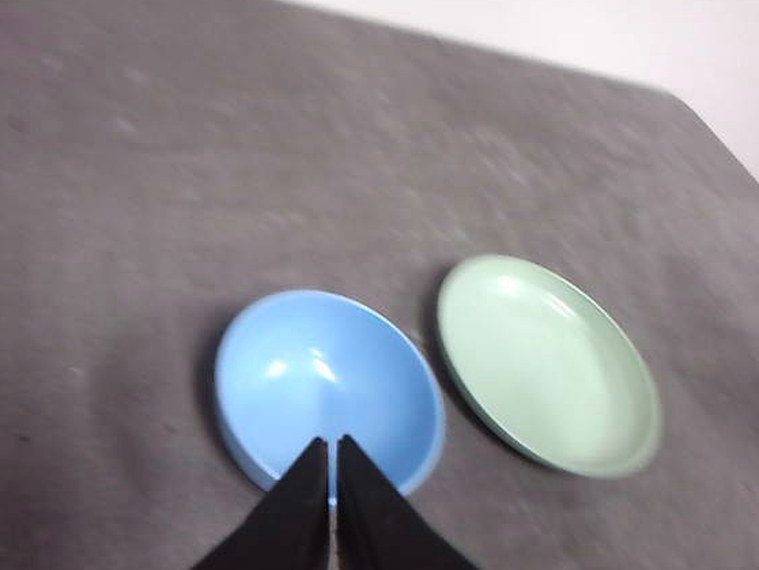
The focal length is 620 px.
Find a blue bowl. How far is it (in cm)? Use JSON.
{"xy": [310, 366], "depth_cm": 40.1}
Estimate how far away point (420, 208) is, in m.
0.58
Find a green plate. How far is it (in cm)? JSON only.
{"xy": [548, 370], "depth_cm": 50.5}
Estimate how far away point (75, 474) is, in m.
0.32
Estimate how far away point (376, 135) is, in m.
0.62
